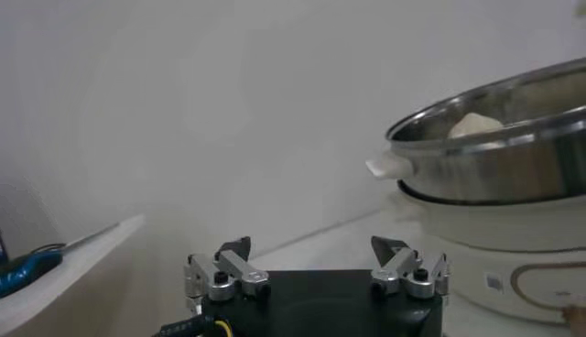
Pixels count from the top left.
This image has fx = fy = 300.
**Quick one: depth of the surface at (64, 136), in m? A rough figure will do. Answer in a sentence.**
The surface at (64, 136) appears at a camera distance of 0.66 m.

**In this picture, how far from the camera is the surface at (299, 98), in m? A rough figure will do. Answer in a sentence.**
The camera's distance to the surface at (299, 98) comes out to 0.67 m.

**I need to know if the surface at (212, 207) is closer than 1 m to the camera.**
Yes

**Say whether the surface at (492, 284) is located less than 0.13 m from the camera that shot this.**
No

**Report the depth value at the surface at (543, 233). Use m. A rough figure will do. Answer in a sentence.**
The camera sees the surface at (543, 233) at a depth of 0.27 m.

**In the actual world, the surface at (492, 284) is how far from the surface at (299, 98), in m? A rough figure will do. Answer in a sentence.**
In the real scene, the surface at (492, 284) and the surface at (299, 98) are separated by 0.49 m, point to point.

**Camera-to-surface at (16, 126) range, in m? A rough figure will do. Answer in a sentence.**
The estimated depth of the surface at (16, 126) from the camera is 0.65 m.

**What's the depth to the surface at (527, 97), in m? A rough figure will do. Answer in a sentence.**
In camera coordinates, the surface at (527, 97) has a depth of 0.46 m.

